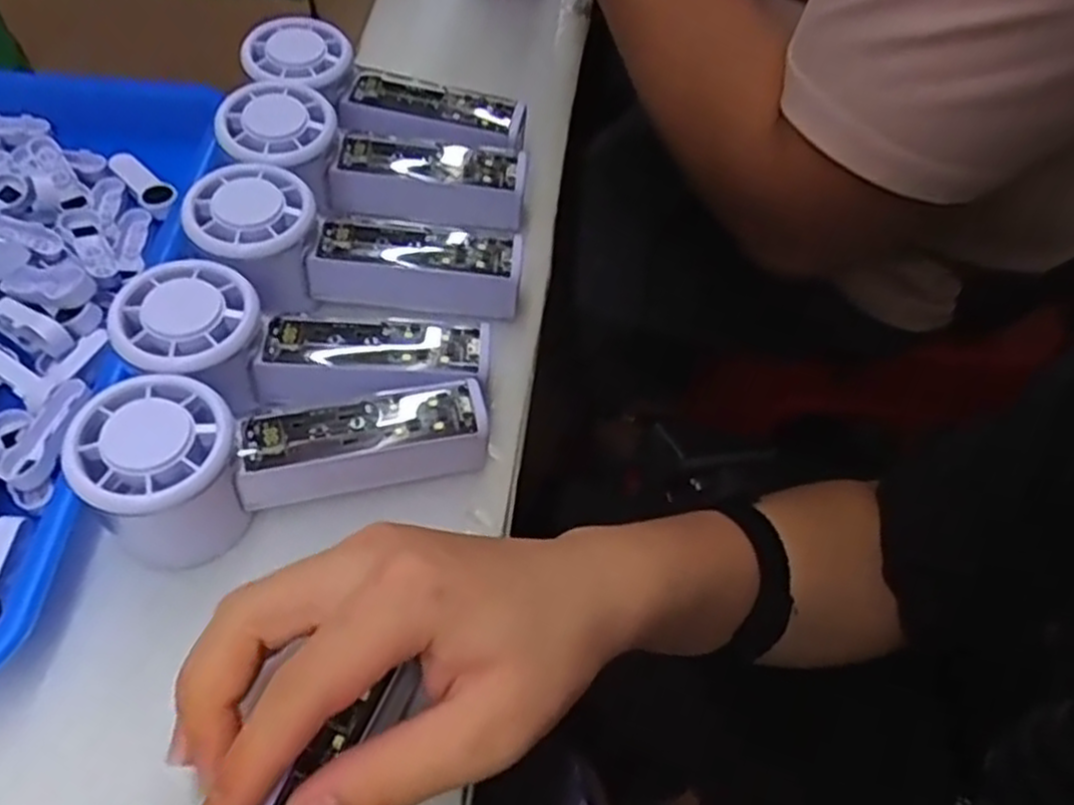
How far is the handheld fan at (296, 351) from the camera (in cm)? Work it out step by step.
Opposite edges: (116, 297), (485, 382)
True size ≈ 16.3 cm
Size in the image = √((485 - 116)² + (382 - 297)²) = 379 px
Focal length ≈ 780 px
Distance from the camera = focal length · true size / size in the image = 780 · 16.3 / 379 = 33.5 cm
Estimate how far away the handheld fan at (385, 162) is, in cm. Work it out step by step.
Opposite edges: (214, 117), (521, 211)
True size ≈ 16.7 cm
Size in the image = √((521 - 214)² + (211 - 117)²) = 321 px
Distance from the camera = focal length · true size / size in the image = 780 · 16.7 / 321 = 40.6 cm
